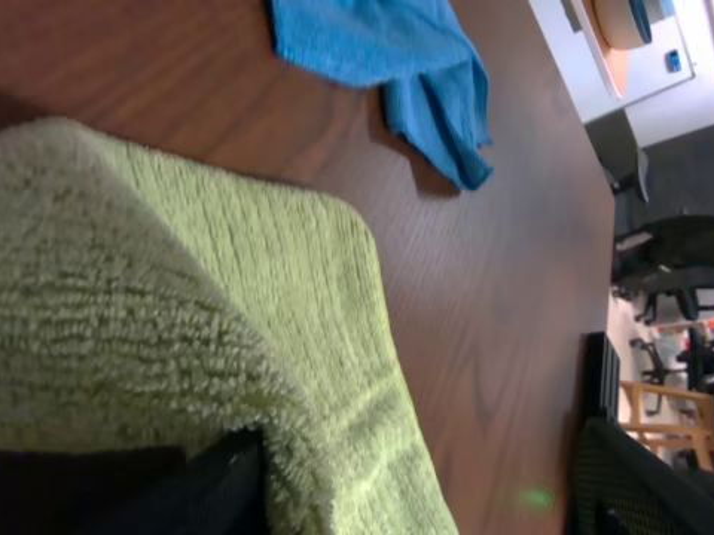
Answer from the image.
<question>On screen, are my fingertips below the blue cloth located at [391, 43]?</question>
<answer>Yes.</answer>
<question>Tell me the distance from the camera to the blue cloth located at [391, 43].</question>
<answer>Approximately 12.6 inches.</answer>
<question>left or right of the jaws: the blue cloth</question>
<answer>Left.</answer>
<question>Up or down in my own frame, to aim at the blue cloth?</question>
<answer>Up.</answer>
